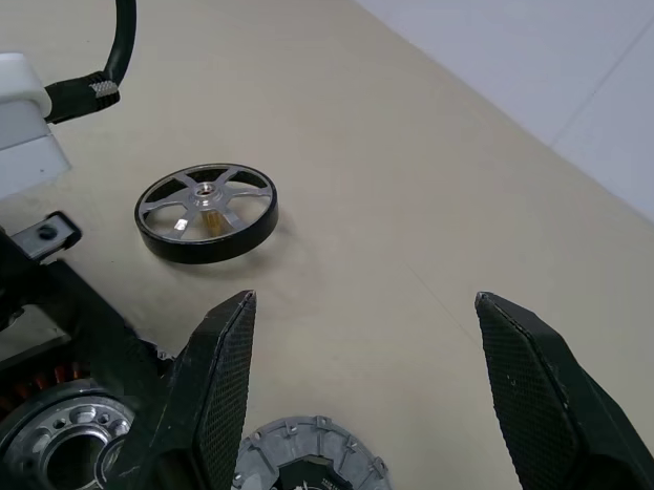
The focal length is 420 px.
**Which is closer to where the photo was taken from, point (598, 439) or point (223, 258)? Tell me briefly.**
Between point (223, 258) and point (598, 439), the nearer to the camera turns out to be point (598, 439).

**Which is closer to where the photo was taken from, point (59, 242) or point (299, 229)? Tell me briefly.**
Between point (299, 229) and point (59, 242), the nearer to the camera turns out to be point (59, 242).

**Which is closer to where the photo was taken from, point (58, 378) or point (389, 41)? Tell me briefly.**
Between point (389, 41) and point (58, 378), the nearer to the camera turns out to be point (58, 378).

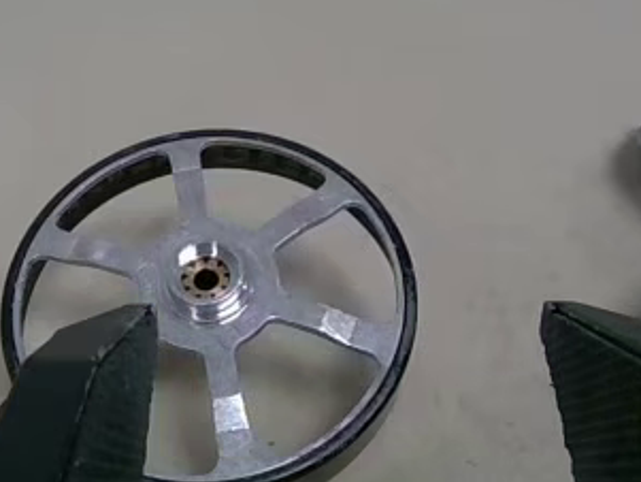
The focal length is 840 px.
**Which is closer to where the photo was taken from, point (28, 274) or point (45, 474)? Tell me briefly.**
Between point (45, 474) and point (28, 274), the nearer to the camera turns out to be point (45, 474).

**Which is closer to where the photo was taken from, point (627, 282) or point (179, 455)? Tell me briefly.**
Between point (179, 455) and point (627, 282), the nearer to the camera turns out to be point (179, 455).

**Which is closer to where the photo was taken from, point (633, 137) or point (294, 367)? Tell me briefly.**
Between point (294, 367) and point (633, 137), the nearer to the camera turns out to be point (294, 367).

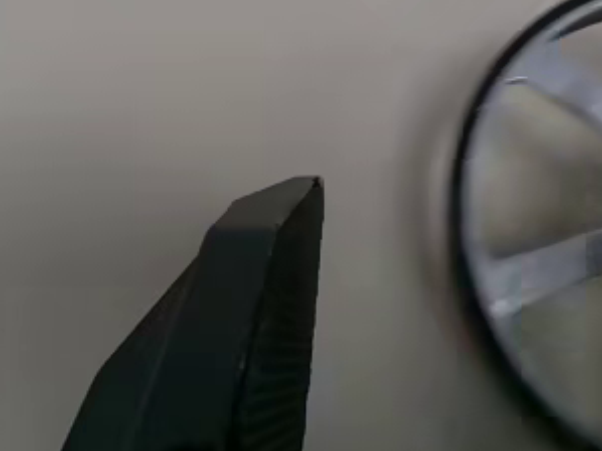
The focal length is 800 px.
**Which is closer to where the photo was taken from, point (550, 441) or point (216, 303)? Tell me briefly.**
Between point (216, 303) and point (550, 441), the nearer to the camera turns out to be point (216, 303).

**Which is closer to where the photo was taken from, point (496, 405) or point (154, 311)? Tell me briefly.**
Between point (154, 311) and point (496, 405), the nearer to the camera turns out to be point (154, 311).

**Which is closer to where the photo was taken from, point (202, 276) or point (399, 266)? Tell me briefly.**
Between point (399, 266) and point (202, 276), the nearer to the camera turns out to be point (202, 276).

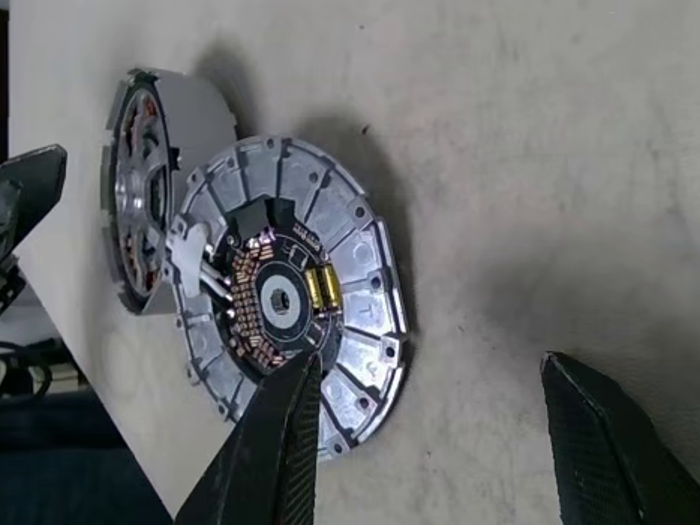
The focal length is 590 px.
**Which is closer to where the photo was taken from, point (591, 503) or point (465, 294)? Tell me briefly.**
Between point (465, 294) and point (591, 503), the nearer to the camera turns out to be point (591, 503).

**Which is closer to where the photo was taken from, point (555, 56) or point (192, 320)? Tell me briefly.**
Between point (192, 320) and point (555, 56), the nearer to the camera turns out to be point (555, 56).

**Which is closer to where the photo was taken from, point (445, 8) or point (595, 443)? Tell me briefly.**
Between point (595, 443) and point (445, 8), the nearer to the camera turns out to be point (595, 443).

